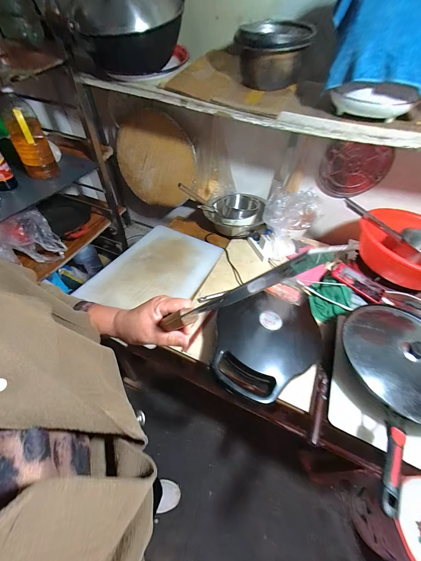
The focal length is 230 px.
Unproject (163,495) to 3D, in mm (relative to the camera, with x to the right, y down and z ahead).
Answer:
(-202, 932, 977)

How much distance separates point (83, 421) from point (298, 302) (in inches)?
24.66

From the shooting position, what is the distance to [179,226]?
1.108 m

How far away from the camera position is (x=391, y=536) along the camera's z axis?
2.700ft

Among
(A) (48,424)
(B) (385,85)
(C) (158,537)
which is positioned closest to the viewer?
(A) (48,424)

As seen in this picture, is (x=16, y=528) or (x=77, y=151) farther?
(x=77, y=151)

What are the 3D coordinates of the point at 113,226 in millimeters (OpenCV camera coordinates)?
(-553, -309, 1291)

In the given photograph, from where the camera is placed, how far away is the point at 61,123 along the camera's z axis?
122.8 cm

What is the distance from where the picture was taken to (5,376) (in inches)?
6.72

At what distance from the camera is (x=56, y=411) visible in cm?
19.0

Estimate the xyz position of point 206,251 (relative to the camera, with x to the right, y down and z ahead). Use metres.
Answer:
(-0.016, -0.126, 0.970)

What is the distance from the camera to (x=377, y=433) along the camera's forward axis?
1.715 ft

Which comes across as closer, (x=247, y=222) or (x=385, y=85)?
(x=385, y=85)

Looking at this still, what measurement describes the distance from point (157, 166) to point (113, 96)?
33.0 cm

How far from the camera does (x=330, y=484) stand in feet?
3.405

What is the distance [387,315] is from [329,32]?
29.45 inches

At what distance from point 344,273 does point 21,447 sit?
0.847 metres

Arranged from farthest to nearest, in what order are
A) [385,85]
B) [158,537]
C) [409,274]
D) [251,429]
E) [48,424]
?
[251,429], [158,537], [409,274], [385,85], [48,424]

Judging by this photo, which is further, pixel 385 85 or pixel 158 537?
pixel 158 537

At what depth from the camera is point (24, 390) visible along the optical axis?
0.178 metres

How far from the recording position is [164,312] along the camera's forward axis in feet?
1.072

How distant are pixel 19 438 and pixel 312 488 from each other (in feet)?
4.442

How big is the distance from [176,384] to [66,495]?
1185 mm
